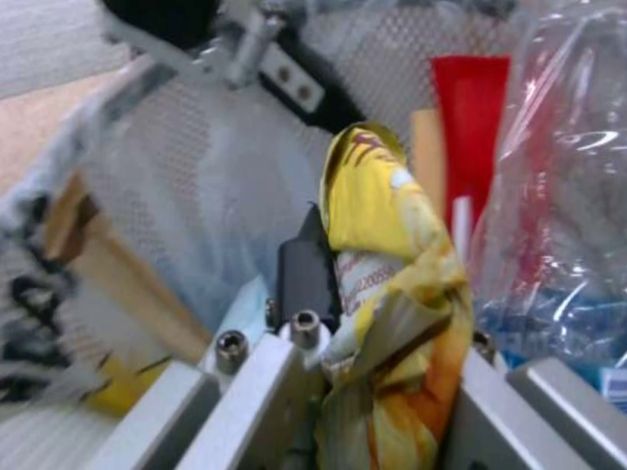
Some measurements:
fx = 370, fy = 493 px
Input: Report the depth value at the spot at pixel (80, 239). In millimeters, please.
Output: Approx. 141 millimeters.
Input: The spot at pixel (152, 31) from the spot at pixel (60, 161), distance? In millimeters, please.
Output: Approx. 53 millimeters.
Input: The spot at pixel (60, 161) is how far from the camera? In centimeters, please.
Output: Approx. 13.7 centimeters.
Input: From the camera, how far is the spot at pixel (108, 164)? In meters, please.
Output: Approx. 0.153 meters.
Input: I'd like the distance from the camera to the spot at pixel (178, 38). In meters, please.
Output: Approx. 0.133 meters.
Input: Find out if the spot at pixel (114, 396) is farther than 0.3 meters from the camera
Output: No.
